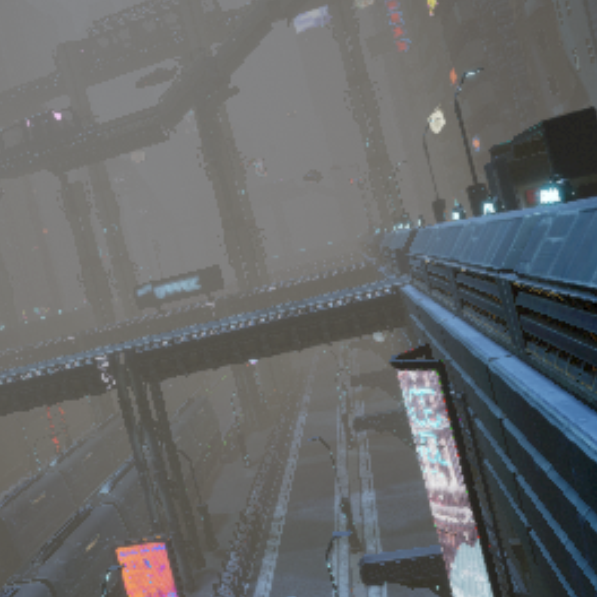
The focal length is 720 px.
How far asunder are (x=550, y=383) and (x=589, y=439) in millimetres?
2597

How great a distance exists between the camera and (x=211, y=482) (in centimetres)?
5118

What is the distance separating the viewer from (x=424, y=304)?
76.4 ft

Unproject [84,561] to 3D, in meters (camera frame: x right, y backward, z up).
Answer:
(-9.43, -30.25, -11.53)

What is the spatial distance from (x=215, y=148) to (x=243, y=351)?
132ft

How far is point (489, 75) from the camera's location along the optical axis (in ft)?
180

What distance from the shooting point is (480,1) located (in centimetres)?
5308

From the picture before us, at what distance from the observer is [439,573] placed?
22.4 meters

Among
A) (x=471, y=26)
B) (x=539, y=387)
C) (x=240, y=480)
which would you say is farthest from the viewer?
(x=471, y=26)

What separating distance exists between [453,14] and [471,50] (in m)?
3.93

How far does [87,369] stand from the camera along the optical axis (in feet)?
107

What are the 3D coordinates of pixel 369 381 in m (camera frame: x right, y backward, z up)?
(4.35, -52.25, -5.77)

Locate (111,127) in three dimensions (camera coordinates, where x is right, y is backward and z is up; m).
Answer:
(-17.82, -65.79, 15.99)

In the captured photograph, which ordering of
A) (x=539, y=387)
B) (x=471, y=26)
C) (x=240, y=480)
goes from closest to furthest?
(x=539, y=387) < (x=240, y=480) < (x=471, y=26)

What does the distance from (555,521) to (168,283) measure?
2034 inches

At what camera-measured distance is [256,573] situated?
114 feet

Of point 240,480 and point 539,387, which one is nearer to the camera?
point 539,387

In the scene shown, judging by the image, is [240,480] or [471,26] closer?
[240,480]

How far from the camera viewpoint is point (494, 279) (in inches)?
516

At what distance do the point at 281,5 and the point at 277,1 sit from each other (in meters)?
1.00

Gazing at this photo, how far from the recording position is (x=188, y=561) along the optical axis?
3669cm

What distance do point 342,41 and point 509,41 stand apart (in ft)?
114
